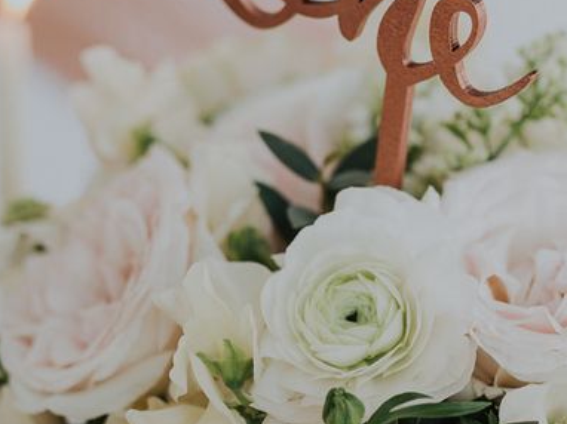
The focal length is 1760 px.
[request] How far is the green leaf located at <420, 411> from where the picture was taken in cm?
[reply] 49.4 centimetres
